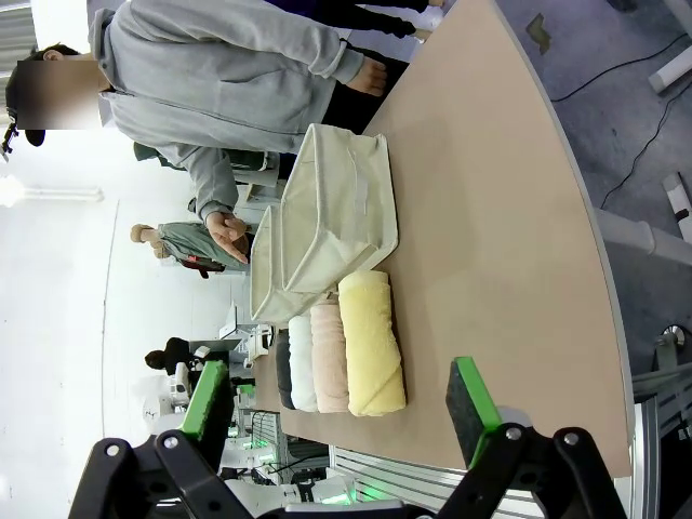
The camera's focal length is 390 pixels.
Guess the length of the yellow towel located at 373,357. 0.209 meters
